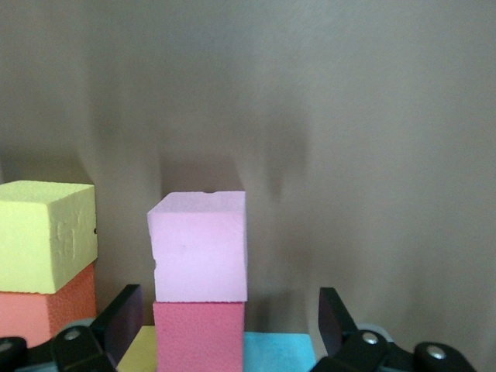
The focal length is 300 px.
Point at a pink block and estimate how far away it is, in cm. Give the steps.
Position in the image: (197, 228)
Edges: (152, 248), (245, 246)
Size in the image = sqrt((245 - 152)^2 + (248 - 246)^2) = 93 px
Actual size ≈ 5.6 cm
Depth = focal length * actual size / size in the image = 300 * 5.6 / 93 = 18.1 cm
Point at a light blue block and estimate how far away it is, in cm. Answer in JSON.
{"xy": [269, 352], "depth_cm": 24.8}
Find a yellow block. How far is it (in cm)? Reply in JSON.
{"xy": [47, 217], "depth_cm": 18.3}
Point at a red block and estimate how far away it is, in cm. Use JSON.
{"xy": [35, 317], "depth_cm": 19.9}
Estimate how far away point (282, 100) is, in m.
0.223
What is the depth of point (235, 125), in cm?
22.7
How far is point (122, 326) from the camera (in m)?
0.127
